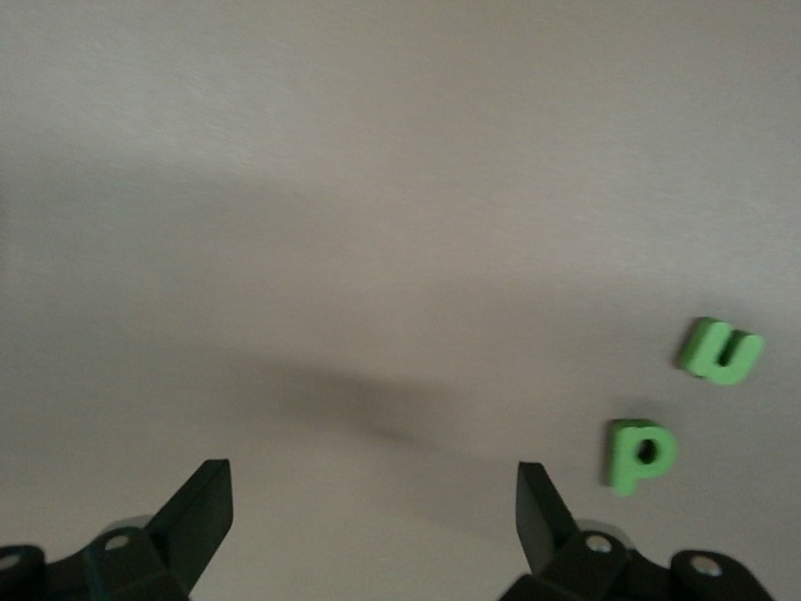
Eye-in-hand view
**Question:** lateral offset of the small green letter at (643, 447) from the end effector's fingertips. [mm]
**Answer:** Looks like 115 mm right.

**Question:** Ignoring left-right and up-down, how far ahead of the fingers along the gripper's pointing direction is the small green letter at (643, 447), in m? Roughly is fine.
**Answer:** About 0.05 m.

